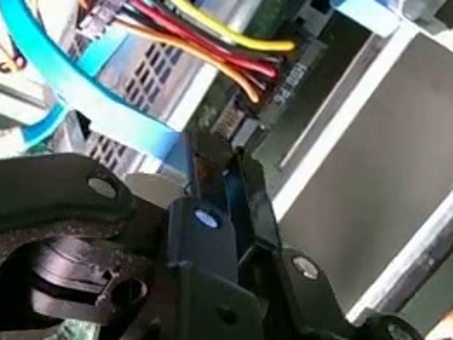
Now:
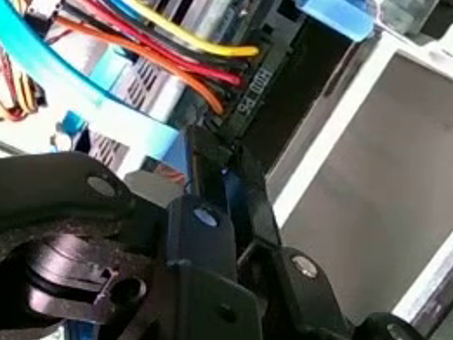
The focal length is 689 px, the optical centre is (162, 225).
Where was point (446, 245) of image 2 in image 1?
[442, 207]
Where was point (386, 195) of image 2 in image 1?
[373, 143]
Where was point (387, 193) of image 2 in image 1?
[375, 142]
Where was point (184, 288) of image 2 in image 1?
on the gripper
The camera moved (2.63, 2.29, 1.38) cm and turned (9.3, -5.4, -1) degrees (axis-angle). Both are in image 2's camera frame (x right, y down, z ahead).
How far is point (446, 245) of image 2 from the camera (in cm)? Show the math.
Same point in image 1: (442, 207)
Lens distortion: small
Corrected for the turn = (442, 207) rotated by (-9.3, 5.4, 1) degrees = (524, 327)
Shift in y = 327 − 245 = 82 px
Pixels from centre = 327 − 225 = 102 px
Depth = (focal length × move down − pixels from centre × move ahead) / shift = (689 × 2.29 − 102 × 1.38) / 82 = (1577.81 − 140.76) / 82 = 1437.05 / 82 = 17.5 cm
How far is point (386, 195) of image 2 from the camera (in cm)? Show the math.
Same point in image 1: (373, 143)
Lens distortion: small
Corrected for the turn = (373, 143) rotated by (-9.3, 5.4, 1) degrees = (445, 259)
Shift in y = 259 − 195 = 64 px
Pixels from centre = 259 − 225 = 34 px
Depth = (focal length × move down − pixels from centre × move ahead) / shift = (689 × 2.29 − 34 × 1.38) / 64 = (1577.81 − 46.92) / 64 = 1530.89 / 64 = 23.9 cm
